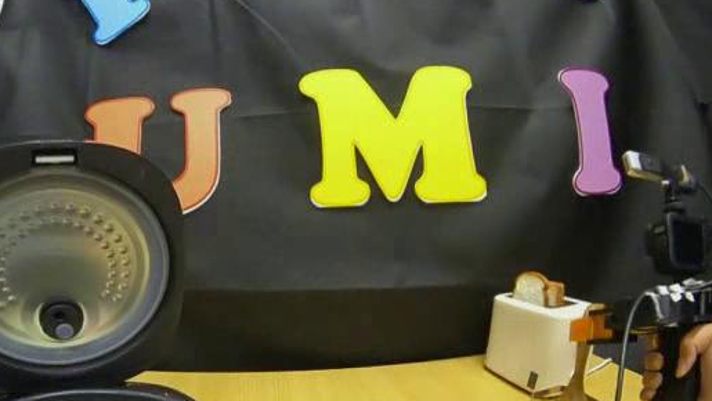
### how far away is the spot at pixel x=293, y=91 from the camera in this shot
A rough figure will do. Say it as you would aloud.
Thirty-two inches

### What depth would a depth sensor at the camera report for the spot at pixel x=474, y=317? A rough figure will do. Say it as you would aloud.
Thirty-three inches

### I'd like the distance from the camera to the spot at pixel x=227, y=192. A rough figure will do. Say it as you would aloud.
Thirty-one inches

